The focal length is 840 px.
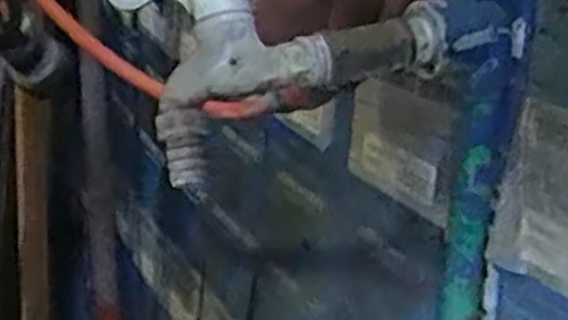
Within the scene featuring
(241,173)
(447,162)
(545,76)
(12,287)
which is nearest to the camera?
(545,76)

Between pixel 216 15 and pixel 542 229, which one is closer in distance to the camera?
pixel 216 15

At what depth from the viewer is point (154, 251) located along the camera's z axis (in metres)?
0.993

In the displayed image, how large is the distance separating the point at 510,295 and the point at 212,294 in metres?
0.440

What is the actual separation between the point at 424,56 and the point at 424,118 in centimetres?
10.8

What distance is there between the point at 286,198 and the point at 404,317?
0.168m

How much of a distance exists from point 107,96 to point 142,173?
0.435 ft

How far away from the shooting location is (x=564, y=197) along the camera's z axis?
16.07 inches

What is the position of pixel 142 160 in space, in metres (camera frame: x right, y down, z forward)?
(-0.168, 0.000, 0.987)

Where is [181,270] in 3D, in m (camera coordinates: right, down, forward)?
(-0.111, 0.120, 0.909)

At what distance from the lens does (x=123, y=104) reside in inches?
40.01

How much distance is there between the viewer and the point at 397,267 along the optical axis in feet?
1.765

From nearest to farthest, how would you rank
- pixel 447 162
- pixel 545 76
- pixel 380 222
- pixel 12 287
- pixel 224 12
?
pixel 224 12 < pixel 545 76 < pixel 447 162 < pixel 380 222 < pixel 12 287

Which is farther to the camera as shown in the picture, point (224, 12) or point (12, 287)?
point (12, 287)

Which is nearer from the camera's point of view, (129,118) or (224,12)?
(224,12)

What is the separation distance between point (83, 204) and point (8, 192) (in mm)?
296

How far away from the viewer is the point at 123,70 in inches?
24.56

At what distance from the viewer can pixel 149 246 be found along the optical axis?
3.294ft

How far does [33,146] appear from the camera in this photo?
886 mm

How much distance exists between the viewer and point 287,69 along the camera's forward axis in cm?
36.9

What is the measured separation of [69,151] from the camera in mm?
1213

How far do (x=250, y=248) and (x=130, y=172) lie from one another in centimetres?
33.0

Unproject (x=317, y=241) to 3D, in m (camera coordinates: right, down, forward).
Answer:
(0.025, 0.062, 0.639)
